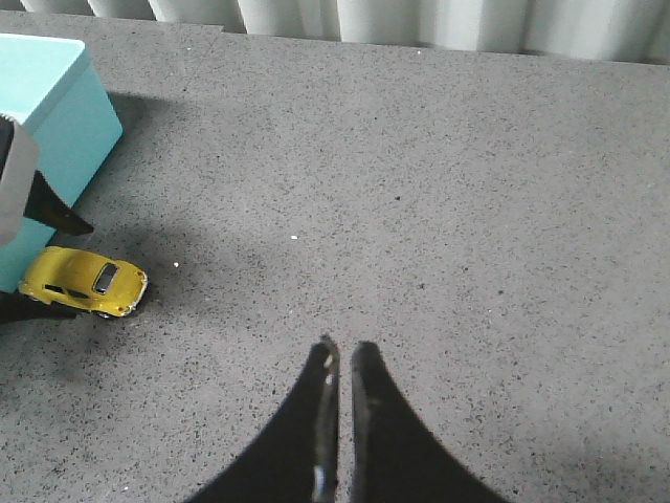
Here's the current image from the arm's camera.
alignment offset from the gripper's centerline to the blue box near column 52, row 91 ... left 23.6cm and up 3.5cm
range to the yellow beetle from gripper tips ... 34.9cm
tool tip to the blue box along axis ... 35.7cm
